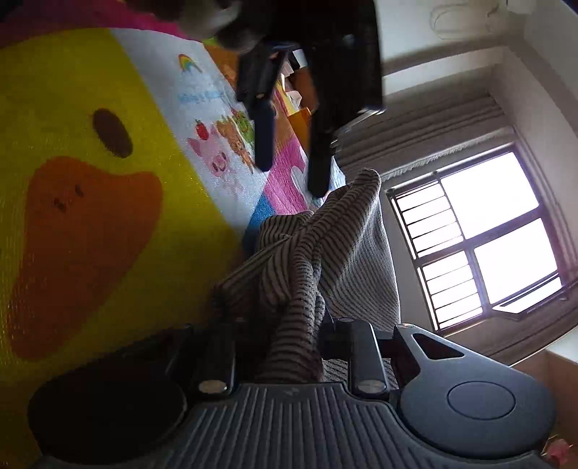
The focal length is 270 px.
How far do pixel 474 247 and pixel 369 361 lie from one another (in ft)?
8.047

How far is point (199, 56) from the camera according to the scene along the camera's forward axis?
235mm

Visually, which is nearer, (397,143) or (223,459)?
(223,459)

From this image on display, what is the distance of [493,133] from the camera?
1836 millimetres

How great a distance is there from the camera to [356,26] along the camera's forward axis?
93mm

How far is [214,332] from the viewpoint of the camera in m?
0.082

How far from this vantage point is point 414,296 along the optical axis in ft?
6.663

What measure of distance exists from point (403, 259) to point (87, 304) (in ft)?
7.474

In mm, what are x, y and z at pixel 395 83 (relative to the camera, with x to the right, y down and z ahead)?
(774, -1227, 1663)

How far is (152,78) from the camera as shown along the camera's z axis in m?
0.147

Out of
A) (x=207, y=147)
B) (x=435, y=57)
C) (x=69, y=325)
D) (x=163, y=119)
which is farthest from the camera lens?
(x=435, y=57)

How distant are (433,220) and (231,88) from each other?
228.4 centimetres

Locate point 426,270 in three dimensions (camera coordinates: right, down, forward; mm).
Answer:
(1155, 212, 2120)

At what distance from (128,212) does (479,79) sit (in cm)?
287.8

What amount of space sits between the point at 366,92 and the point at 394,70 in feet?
6.571

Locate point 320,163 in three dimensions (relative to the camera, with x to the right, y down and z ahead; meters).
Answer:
(0.015, -0.045, 0.144)

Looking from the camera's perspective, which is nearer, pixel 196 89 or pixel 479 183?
pixel 196 89

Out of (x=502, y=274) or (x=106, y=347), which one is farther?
(x=502, y=274)

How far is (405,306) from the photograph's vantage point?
204.1cm

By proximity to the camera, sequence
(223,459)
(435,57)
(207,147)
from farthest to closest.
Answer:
(435,57) → (207,147) → (223,459)

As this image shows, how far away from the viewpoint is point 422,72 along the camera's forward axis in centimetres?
156.9

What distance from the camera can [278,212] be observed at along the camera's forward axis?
0.305 meters

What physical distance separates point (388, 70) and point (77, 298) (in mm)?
2115
